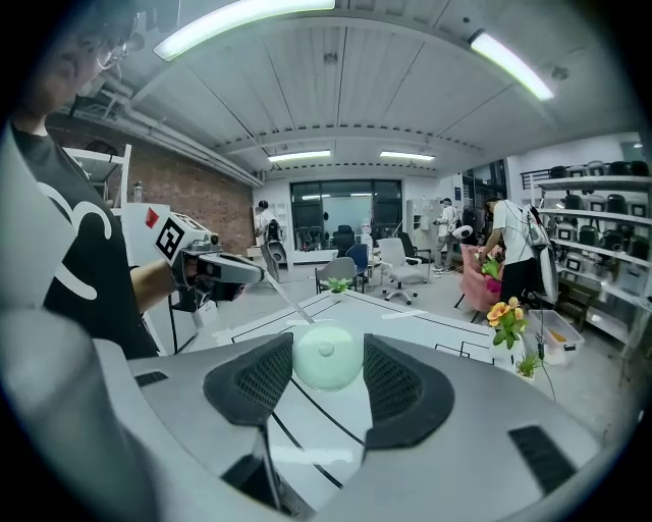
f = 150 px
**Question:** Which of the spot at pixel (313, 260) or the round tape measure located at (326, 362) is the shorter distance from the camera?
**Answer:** the round tape measure located at (326, 362)

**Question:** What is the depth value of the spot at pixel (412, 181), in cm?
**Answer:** about 418.9 cm

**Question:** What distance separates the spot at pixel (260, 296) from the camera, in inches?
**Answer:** about 106.5 in

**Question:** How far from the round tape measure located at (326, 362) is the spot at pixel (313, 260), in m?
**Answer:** about 4.679 m

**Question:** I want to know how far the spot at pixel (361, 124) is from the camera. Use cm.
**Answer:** about 218.8 cm

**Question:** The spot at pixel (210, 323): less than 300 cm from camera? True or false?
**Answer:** true

